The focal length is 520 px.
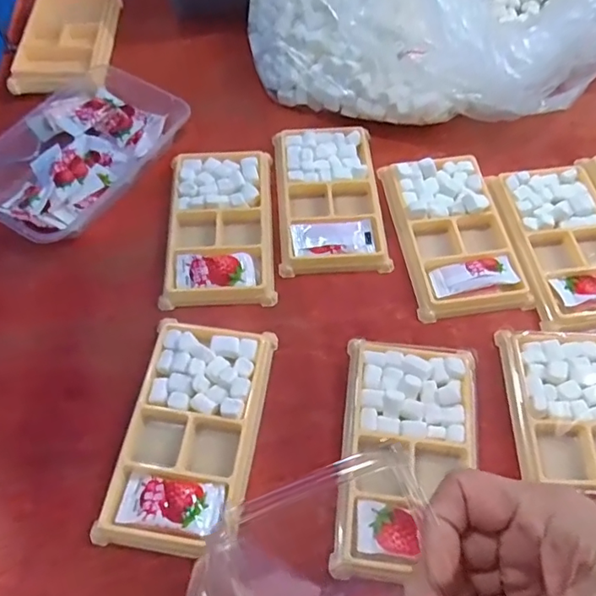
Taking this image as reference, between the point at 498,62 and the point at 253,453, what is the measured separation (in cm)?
34.3

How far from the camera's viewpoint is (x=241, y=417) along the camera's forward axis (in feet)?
1.01

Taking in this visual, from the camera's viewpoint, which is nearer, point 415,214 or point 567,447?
point 567,447

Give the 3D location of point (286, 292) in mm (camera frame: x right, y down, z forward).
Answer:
(-8, -4, 365)

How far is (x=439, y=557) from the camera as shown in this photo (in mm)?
203

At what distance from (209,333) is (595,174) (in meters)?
0.32

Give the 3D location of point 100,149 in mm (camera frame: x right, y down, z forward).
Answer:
(-159, -119, 416)

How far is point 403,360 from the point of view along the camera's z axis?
0.33 m

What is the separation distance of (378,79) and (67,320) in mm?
301

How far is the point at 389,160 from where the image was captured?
43.0cm

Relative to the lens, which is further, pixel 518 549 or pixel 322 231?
pixel 322 231

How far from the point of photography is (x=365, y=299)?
0.36m

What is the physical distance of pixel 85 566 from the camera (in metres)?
0.28

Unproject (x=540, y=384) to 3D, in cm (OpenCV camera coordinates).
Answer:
(15.0, 5.3, 31.9)

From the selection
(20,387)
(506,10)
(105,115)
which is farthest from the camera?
(506,10)

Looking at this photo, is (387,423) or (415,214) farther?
(415,214)

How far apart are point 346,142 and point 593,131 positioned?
21.4cm

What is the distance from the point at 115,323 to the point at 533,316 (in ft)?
0.94

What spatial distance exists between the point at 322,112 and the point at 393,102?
0.228 ft

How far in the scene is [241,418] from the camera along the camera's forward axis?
0.31 m

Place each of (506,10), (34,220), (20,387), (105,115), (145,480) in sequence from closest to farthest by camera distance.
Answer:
(145,480), (20,387), (34,220), (105,115), (506,10)

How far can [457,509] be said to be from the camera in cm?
21.0

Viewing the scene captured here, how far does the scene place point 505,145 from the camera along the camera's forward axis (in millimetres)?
431
